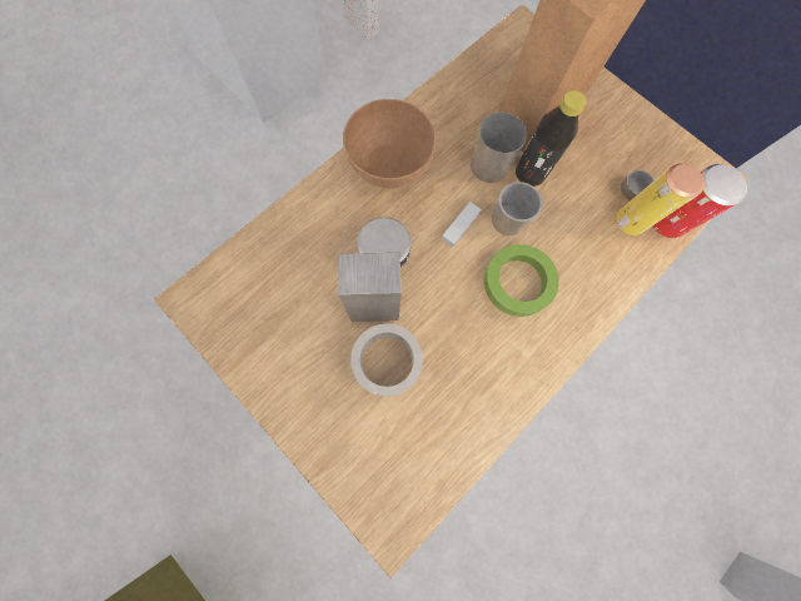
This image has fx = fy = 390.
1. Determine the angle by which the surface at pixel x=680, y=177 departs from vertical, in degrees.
90 deg
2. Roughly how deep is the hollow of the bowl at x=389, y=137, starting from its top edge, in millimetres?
67 mm
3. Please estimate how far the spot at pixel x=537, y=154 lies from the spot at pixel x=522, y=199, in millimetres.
71 mm
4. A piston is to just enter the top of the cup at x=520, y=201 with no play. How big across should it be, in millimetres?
60 mm
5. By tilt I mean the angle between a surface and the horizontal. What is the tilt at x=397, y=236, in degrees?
0 deg
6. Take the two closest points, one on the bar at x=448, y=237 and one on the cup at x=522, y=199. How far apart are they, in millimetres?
20 mm
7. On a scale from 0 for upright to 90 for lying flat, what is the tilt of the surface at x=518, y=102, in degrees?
0 deg
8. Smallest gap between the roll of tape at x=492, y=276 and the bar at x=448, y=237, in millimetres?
63 mm
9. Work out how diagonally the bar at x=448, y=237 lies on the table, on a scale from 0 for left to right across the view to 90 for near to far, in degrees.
52 deg
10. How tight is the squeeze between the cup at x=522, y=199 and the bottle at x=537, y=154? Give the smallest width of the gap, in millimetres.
42 mm
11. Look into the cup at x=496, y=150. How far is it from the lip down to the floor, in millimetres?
81 mm
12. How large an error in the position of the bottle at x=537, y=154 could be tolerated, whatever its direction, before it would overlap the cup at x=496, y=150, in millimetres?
10 mm
